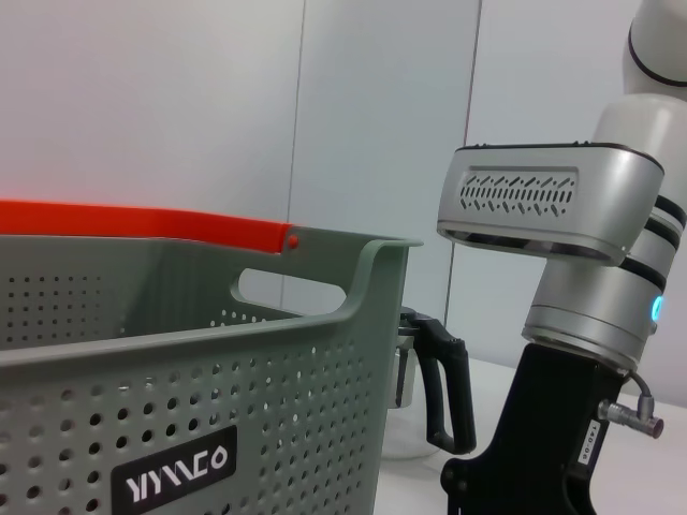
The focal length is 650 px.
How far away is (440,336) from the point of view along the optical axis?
0.530 meters

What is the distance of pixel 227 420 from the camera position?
10.68 inches

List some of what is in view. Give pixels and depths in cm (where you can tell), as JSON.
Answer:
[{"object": "storage bin", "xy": [214, 396], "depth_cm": 26.4}, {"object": "orange-red bar", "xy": [140, 220], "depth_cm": 51.0}, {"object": "glass teapot", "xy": [413, 377]}]

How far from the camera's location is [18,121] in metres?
0.446

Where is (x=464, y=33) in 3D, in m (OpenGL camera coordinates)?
(0.175, 0.315, -0.906)

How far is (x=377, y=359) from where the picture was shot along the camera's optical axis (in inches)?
14.12

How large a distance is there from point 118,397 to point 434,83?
2.360ft

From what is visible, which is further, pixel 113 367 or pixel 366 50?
pixel 366 50

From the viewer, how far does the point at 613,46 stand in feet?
2.761

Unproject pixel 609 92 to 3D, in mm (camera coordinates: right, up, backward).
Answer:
(350, 218, -847)

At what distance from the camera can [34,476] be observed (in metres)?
0.213

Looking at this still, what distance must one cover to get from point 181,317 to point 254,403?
251 mm

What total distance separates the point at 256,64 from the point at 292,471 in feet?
1.354

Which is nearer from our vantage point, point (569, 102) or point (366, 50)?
point (366, 50)

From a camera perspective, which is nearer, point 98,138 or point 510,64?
point 98,138

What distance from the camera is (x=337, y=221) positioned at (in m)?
0.735

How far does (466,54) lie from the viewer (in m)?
0.919

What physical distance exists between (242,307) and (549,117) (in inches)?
22.88
